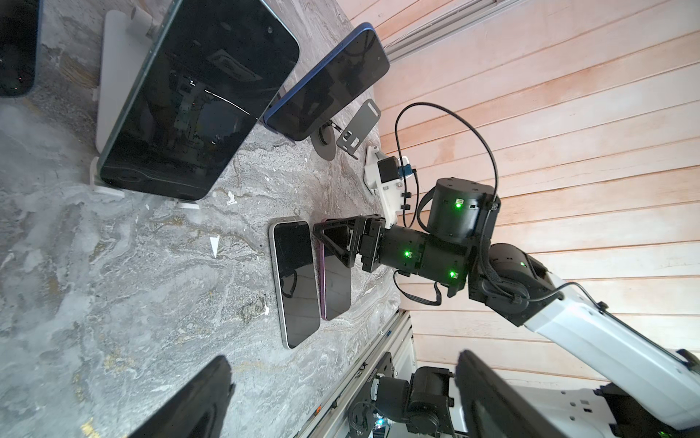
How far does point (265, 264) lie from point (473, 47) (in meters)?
0.746

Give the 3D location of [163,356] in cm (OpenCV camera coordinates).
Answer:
(-13.9, 9.4, 18.9)

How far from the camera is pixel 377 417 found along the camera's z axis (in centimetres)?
44.7

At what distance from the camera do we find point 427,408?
40.0 cm

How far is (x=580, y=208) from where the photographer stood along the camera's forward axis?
57.3 cm

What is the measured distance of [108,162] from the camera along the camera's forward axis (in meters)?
0.153

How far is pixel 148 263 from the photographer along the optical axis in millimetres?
189

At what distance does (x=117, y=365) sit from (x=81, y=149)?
5.43 inches

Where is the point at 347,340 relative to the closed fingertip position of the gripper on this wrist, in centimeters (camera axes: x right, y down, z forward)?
(1.0, 13.5, 33.5)

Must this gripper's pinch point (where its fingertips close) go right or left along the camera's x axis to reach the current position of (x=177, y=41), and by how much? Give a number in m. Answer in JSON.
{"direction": "left", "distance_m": 0.086}

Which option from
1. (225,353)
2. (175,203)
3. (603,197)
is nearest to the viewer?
(175,203)

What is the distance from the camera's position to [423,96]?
71.9 cm

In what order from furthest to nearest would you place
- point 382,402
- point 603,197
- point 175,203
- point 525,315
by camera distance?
point 603,197 > point 382,402 > point 525,315 > point 175,203

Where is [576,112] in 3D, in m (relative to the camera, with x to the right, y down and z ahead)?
(0.539, -0.245, 0.564)

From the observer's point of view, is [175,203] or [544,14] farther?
[544,14]

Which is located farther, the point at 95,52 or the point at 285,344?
the point at 285,344

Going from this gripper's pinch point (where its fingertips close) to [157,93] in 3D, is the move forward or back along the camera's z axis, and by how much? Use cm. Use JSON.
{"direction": "forward", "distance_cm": 4.7}

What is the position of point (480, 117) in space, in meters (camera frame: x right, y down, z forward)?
(0.369, -0.271, 0.654)

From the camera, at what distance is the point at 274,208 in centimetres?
31.2

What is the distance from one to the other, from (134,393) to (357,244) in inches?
9.60

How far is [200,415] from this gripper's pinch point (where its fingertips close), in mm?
47

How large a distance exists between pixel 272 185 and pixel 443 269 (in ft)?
0.790

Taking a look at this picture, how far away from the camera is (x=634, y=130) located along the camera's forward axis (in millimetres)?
523

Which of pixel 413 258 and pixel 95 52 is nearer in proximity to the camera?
pixel 95 52

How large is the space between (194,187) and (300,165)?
186 millimetres

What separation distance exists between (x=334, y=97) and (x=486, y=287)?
0.273m

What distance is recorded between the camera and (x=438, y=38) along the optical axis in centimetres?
67.8
